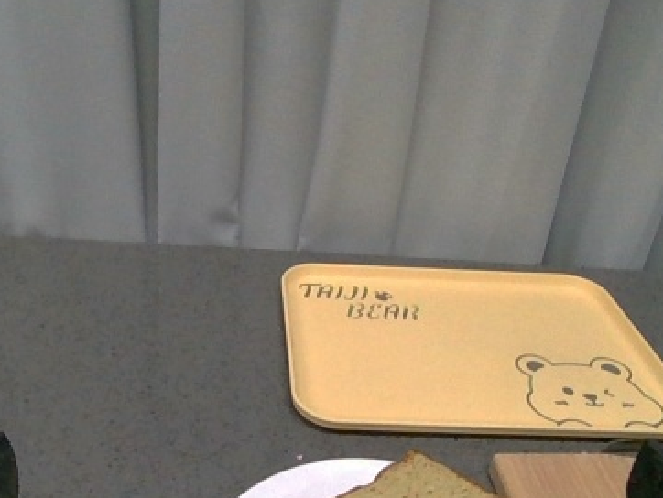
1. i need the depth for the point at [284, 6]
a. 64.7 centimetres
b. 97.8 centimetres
a
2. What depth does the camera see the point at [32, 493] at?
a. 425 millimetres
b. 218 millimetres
a
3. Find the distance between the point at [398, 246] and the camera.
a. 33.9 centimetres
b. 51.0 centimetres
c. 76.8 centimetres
c
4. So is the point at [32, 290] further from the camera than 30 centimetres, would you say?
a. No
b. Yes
b
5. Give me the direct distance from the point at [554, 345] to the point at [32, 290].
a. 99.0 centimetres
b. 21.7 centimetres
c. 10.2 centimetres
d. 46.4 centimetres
d
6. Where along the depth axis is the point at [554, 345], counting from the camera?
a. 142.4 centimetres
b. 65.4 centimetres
b
